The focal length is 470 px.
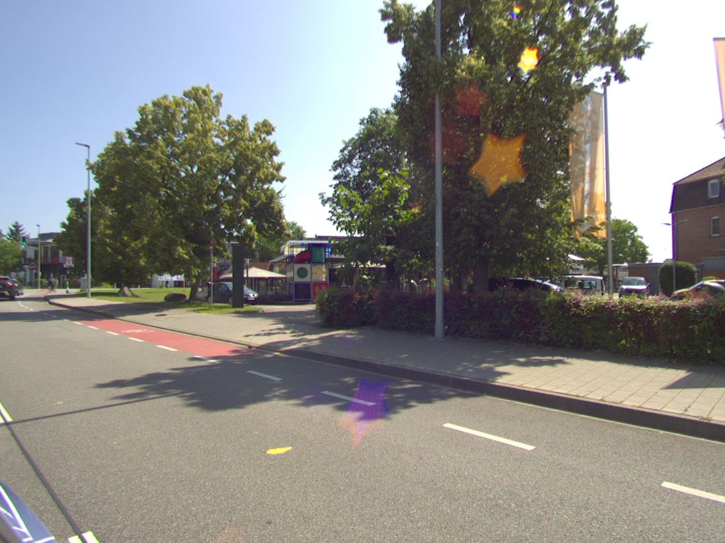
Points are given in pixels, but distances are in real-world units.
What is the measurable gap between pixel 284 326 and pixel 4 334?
7383mm

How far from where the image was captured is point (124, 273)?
125ft

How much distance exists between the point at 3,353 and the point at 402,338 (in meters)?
8.14

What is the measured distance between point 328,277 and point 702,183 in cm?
4730

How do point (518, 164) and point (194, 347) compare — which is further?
point (518, 164)

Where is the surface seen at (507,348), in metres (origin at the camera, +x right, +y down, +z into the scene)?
(2.78, 1.43, 8.85)

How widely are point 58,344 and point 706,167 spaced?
65.9 m

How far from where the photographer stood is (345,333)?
38.4ft

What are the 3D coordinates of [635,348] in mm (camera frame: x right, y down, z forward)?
(4517, 1246, 7587)

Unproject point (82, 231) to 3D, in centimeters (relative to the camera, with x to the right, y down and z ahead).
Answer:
(-2117, -298, 3607)

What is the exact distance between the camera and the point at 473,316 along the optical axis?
9793 mm

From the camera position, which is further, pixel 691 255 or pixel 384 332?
pixel 691 255

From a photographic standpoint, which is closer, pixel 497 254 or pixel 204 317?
pixel 497 254

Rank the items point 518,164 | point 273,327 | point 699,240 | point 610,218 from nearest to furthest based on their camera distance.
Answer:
point 610,218 < point 518,164 < point 273,327 < point 699,240

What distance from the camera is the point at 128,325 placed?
1587 centimetres

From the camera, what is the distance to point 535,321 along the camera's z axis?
28.8 ft

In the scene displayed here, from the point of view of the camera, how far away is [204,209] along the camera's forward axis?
20.9 metres

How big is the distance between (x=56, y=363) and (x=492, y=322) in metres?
8.15

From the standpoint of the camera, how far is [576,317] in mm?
8279

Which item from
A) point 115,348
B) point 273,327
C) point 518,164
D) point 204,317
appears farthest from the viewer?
point 204,317

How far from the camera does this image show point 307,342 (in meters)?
10.6

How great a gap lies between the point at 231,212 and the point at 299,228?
122 feet

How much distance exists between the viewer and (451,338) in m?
10.1
